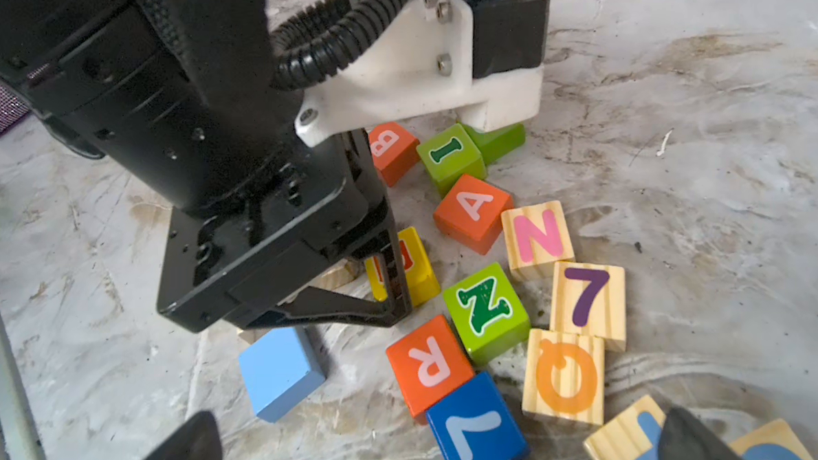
Measured at the fingertips, my distance to the blue block located at [480, 441] is 8.8 cm.
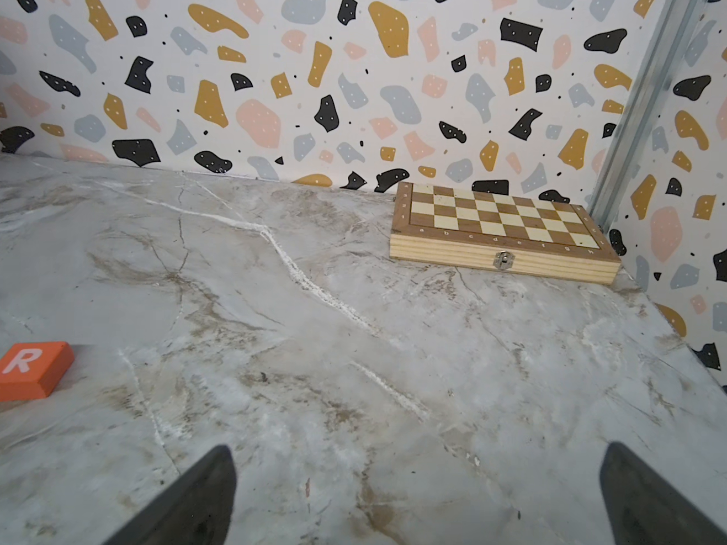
Measured at the fingertips, my distance to the block located at [31, 368] is 26.6 cm.
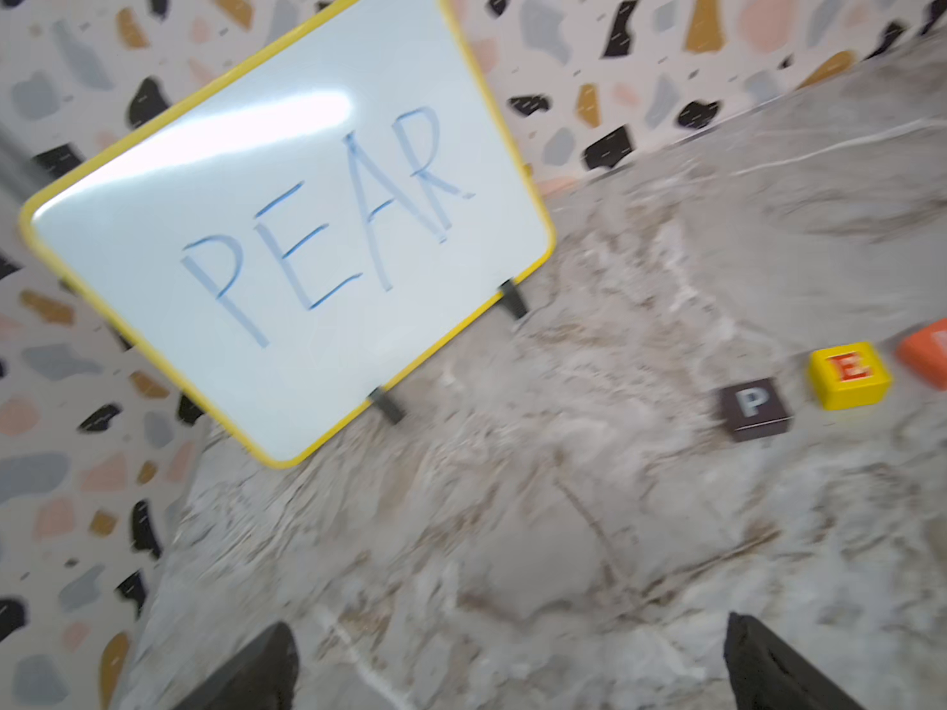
Measured at the fingertips, my distance to the block located at [851, 381] is 24.2 cm.
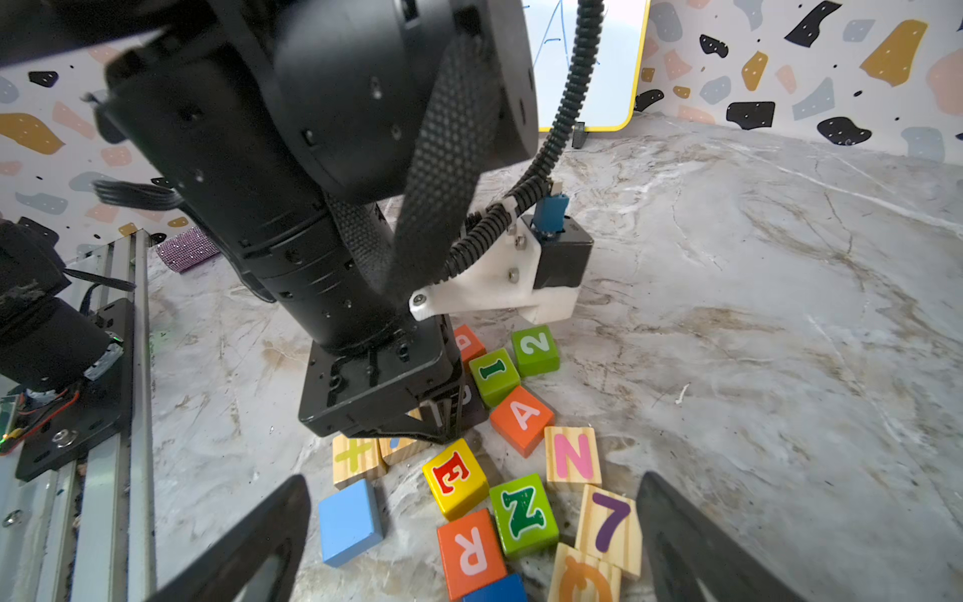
Measured at the fingertips, my distance to the blue block located at [349, 517] is 13.3 cm.
